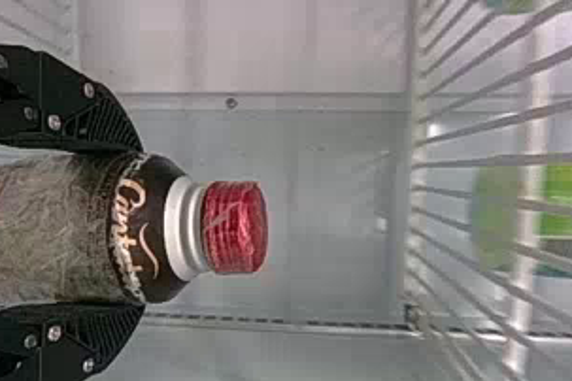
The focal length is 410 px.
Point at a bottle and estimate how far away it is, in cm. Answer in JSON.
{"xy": [74, 227], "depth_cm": 15.8}
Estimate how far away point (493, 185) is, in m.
0.189
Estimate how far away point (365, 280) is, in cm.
34.9
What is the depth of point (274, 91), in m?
0.336
